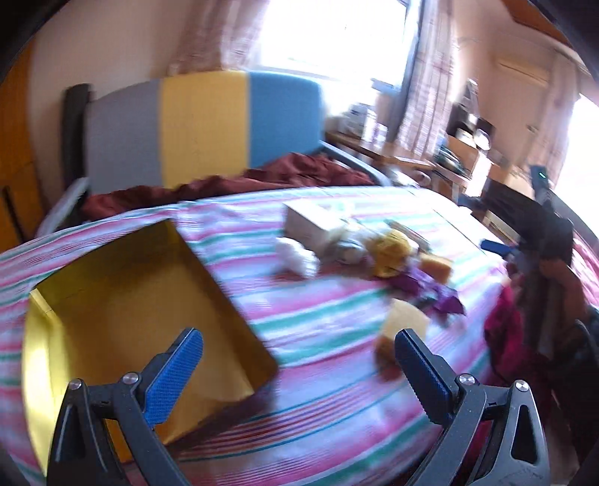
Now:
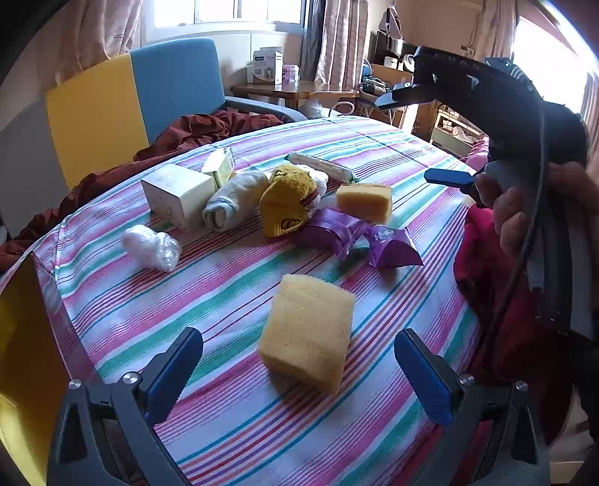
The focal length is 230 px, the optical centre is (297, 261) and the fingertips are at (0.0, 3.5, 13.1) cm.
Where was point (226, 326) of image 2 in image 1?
[348, 323]
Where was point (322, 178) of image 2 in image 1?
[415, 245]
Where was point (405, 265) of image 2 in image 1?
[456, 314]
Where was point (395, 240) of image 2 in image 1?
[454, 296]
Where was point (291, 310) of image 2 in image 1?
[400, 318]
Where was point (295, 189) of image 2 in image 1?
[401, 250]
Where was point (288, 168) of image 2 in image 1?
[399, 234]
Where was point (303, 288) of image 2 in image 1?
[405, 308]
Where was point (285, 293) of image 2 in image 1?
[396, 308]
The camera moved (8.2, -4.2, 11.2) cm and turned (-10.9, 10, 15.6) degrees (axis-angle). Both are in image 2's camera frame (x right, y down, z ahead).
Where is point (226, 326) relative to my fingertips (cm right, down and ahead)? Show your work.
Same point in image 1: (348, 323)
Lens distortion: too large to triangulate
Estimated depth ≈ 17.3 cm
Right of the camera ≈ -5.7 cm
Down from the camera ≈ 5.3 cm
Offset = (right, down, depth) − fingertips = (-5.7, 5.3, 17.3) − (0.0, 3.5, 13.1) = (-5.7, 1.8, 4.2) cm
Would closing now pinch that exact spot? no
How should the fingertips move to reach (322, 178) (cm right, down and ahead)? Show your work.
Same point in image 1: (415, 245)
Lens distortion: too large to triangulate
Estimated depth ≈ 26.5 cm
Right of the camera ≈ 3.0 cm
Down from the camera ≈ -10.1 cm
Offset = (right, down, depth) − fingertips = (3.0, -10.1, 26.5) − (0.0, 3.5, 13.1) = (3.0, -13.6, 13.4) cm
Would closing now pinch that exact spot? no
